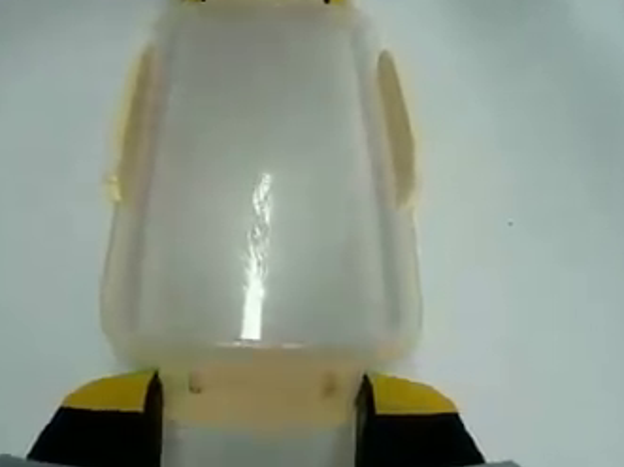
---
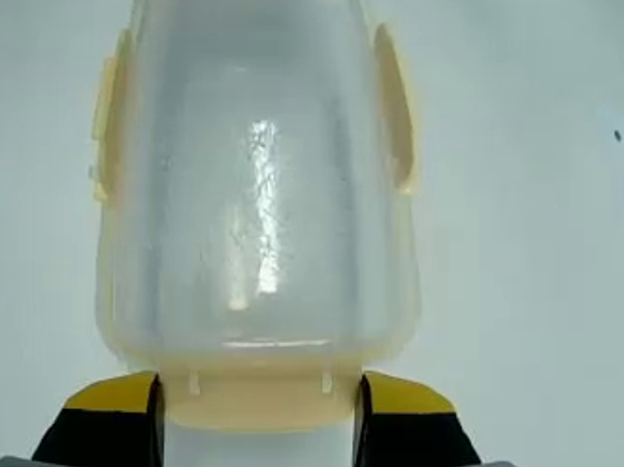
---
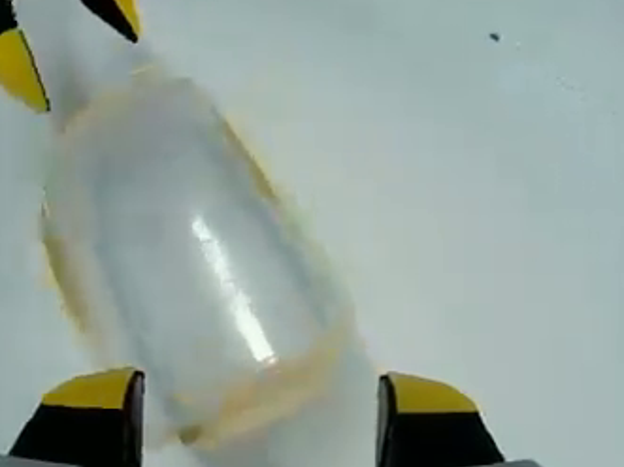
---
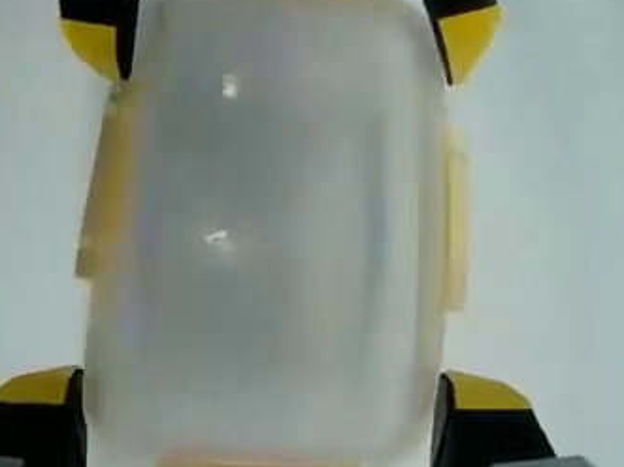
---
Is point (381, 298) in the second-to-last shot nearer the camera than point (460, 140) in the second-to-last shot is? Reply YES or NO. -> YES.
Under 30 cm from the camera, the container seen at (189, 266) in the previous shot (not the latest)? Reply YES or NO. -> YES.
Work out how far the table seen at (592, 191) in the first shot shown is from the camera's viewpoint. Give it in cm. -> 18.0
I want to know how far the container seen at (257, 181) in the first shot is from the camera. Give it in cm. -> 15.5
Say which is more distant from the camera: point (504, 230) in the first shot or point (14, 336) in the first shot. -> point (504, 230) in the first shot
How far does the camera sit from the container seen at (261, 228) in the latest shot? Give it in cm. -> 16.6
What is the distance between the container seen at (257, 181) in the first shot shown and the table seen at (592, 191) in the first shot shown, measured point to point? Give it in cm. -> 18.1
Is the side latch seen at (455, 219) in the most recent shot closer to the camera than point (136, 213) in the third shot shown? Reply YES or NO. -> YES.
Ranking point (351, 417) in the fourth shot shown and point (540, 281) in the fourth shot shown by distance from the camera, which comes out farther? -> point (540, 281) in the fourth shot shown
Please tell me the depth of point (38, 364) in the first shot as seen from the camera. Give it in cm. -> 11.6
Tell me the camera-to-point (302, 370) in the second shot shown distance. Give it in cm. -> 11.5
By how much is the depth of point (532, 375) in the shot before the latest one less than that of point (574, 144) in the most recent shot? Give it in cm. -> 3.4
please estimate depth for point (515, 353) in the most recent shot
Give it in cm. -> 20.8
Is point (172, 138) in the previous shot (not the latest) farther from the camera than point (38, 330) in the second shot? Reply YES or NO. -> YES.
